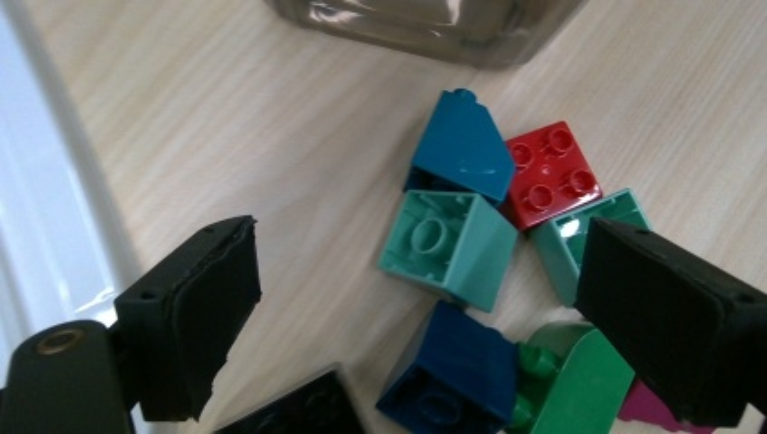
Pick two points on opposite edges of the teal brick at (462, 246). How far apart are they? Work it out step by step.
True size: about 4.2 cm
Endpoints: (397, 219), (508, 265)
Size in pixels = sqrt((508 - 397)^2 + (265 - 219)^2) = 120 px
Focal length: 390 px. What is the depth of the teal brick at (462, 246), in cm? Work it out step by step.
Distance = focal length * true size / size in pixels = 390 * 4.2 / 120 = 13.7 cm
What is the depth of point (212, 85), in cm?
16.3
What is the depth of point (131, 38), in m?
0.166
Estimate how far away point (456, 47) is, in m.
0.155
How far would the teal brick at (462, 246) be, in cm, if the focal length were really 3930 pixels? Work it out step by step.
Distance = focal length * true size / size in pixels = 3930 * 4.2 / 120 = 137.6 cm
